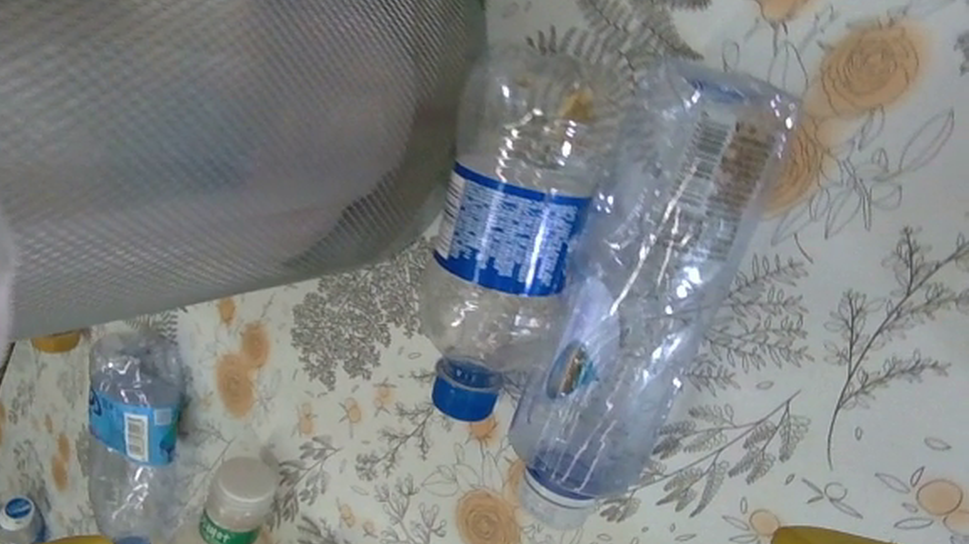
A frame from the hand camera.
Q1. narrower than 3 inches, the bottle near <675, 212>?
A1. yes

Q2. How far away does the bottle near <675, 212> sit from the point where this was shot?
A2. Depth: 8.1 inches.

